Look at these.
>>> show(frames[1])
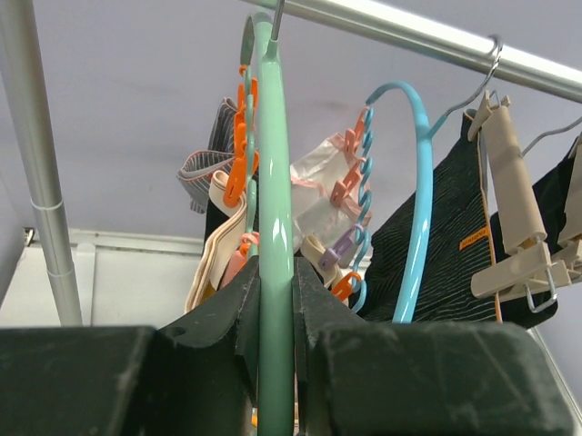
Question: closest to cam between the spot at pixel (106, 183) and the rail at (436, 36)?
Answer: rail at (436, 36)

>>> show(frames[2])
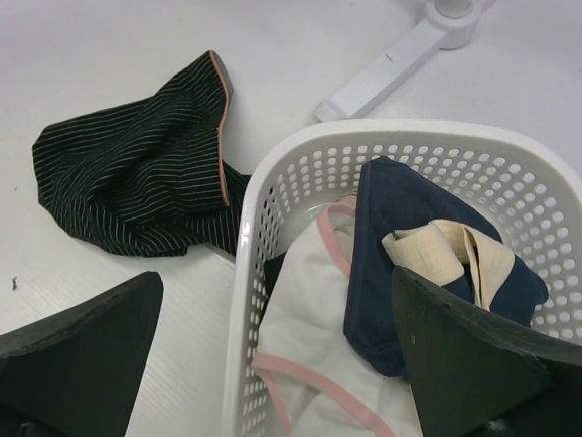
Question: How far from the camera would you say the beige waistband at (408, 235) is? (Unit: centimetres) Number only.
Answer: 24.5

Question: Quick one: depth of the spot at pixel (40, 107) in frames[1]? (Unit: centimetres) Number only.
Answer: 22.1

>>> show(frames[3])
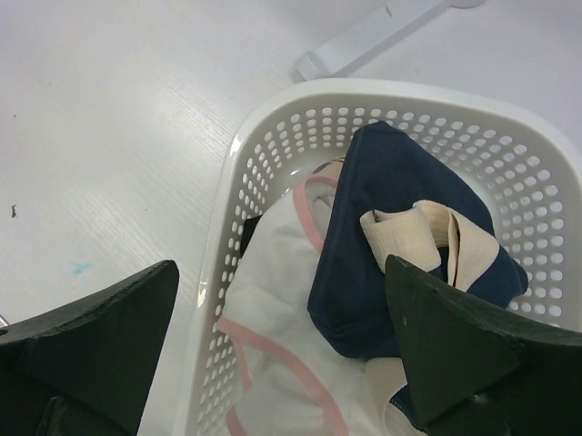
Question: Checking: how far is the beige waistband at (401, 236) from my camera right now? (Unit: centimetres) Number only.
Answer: 19.6

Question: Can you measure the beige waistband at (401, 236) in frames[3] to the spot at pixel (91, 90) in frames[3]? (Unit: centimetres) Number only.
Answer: 31.9

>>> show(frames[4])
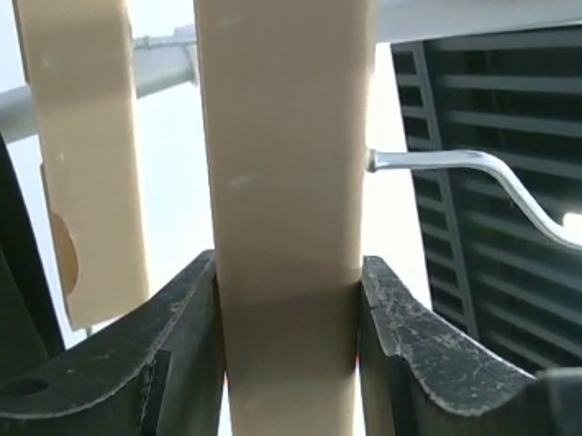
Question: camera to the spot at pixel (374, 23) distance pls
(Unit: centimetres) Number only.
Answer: 9.9

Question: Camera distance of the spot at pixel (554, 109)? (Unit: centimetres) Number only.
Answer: 275.1

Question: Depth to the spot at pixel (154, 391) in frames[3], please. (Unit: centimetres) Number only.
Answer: 30.3

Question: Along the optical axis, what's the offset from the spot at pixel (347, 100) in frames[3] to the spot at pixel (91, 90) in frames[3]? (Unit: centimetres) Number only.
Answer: 9.4

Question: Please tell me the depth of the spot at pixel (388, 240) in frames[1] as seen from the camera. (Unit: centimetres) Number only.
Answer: 45.0

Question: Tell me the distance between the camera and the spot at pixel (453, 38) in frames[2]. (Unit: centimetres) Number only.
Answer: 40.6

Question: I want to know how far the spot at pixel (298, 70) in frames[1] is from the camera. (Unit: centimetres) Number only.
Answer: 45.1

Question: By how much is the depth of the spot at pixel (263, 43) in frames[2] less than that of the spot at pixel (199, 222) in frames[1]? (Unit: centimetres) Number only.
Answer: 26.0

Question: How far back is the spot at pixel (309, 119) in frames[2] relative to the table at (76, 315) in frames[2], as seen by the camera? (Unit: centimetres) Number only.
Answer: 30.0

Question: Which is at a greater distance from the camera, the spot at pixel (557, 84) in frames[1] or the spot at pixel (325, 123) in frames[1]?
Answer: spot at pixel (325, 123) in frames[1]

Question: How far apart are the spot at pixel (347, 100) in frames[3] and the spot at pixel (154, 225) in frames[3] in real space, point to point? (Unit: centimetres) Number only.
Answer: 19.8

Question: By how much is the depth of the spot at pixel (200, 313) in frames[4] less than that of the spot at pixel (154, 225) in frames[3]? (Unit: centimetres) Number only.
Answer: 20.8

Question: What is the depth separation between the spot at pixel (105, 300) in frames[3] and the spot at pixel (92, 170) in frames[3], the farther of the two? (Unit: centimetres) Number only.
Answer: 23.2

